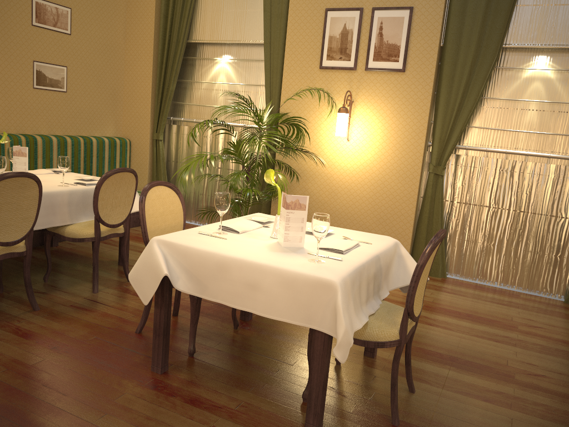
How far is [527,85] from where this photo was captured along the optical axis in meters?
4.66

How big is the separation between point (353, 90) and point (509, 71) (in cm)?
151

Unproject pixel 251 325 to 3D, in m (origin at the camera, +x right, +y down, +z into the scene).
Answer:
(-0.23, 0.77, 3.41)

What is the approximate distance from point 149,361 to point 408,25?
154 inches

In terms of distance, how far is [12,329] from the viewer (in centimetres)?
300

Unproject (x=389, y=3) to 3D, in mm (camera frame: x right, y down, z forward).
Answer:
(1048, -2093, 4904)

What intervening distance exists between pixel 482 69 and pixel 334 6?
5.40ft

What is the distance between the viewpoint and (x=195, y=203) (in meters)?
6.46

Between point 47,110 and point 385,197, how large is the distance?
12.8ft

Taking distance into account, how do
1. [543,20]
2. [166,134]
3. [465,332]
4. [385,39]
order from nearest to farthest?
[465,332], [543,20], [385,39], [166,134]

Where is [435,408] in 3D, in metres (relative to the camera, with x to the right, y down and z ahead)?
(0.79, 1.02, 2.57)

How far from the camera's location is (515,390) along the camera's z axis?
9.33 ft

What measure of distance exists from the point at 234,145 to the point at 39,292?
222 cm

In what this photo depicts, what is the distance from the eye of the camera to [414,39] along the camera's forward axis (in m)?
4.84

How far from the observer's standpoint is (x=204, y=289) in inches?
94.2

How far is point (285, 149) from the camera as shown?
5.18 m

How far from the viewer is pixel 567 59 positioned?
4491 mm

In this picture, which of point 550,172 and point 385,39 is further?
point 385,39

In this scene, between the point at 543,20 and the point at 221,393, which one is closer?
the point at 221,393

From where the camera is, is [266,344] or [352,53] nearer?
[266,344]

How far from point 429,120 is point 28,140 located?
4181 mm

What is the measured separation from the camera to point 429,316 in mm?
3913

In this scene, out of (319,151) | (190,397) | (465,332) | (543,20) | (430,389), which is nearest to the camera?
(190,397)
